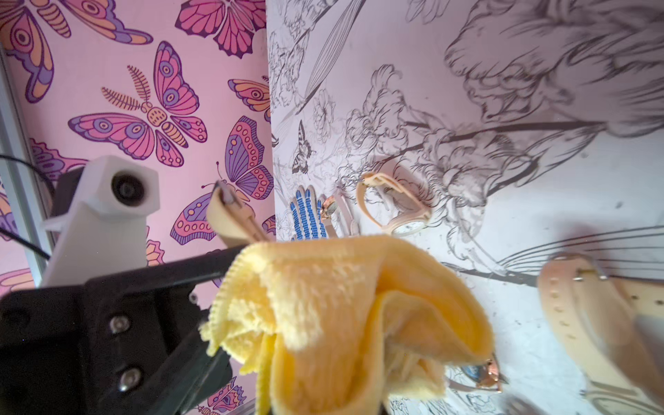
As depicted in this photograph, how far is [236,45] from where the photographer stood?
49.7 cm

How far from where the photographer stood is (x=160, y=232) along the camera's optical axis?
1.603ft

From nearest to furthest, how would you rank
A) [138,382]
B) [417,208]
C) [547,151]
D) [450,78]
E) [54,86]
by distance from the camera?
[138,382]
[547,151]
[450,78]
[417,208]
[54,86]

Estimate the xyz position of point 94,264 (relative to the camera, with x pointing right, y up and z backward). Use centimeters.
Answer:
(-12.8, -3.1, -12.9)

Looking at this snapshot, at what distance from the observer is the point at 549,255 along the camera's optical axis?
136 mm

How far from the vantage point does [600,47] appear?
0.111 meters

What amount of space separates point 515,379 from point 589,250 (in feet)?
0.318

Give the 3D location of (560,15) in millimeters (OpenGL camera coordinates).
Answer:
(122, 91, -121)

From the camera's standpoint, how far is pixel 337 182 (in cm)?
30.8

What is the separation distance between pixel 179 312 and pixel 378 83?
0.233 m

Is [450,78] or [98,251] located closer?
[98,251]

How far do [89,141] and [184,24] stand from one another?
263 mm

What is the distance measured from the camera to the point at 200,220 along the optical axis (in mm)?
525

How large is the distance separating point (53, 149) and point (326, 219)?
18.46 inches

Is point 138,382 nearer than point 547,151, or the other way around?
point 138,382

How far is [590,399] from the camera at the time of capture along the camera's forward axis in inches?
4.59

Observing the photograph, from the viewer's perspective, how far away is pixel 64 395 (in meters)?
0.089
